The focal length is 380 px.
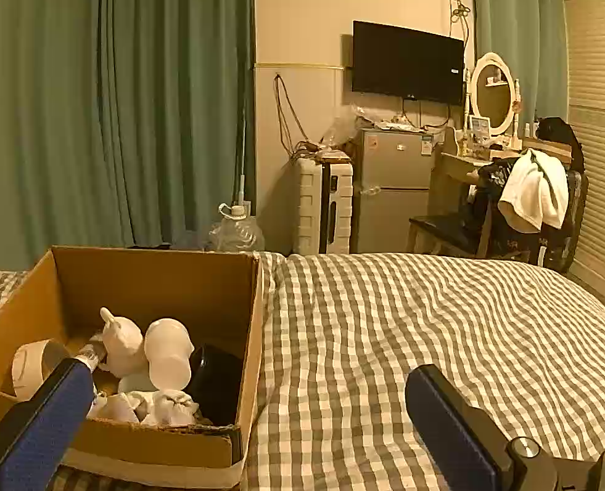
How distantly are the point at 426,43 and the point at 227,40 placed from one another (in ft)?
3.935

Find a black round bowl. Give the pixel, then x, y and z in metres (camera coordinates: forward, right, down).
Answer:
(218, 383), at (0.300, -0.069, 0.117)

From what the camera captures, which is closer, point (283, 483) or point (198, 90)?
point (283, 483)

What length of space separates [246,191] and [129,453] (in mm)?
2146

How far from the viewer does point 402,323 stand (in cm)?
42.9

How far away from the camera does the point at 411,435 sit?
11.55 inches

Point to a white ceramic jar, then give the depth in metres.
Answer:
[168, 352], 0.277 metres

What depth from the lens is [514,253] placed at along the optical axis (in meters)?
1.306

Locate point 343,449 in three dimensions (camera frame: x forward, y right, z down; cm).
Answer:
(28.6, 3.9, 17.0)

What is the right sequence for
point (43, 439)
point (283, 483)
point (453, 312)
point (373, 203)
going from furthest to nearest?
point (373, 203), point (453, 312), point (283, 483), point (43, 439)

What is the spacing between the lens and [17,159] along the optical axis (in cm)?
114.4

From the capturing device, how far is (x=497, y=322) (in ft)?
1.481

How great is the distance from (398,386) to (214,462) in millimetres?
187

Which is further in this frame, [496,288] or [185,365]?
[496,288]

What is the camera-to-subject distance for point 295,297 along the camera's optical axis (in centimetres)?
45.7

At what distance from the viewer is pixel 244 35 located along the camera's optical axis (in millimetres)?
1980

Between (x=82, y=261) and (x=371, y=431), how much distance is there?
31.7 cm

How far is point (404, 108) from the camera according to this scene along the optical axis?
7.119 feet

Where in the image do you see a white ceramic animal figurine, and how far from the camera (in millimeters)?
[122,343], 303 millimeters

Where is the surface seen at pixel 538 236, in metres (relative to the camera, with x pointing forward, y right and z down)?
(1.186, 0.857, -0.035)
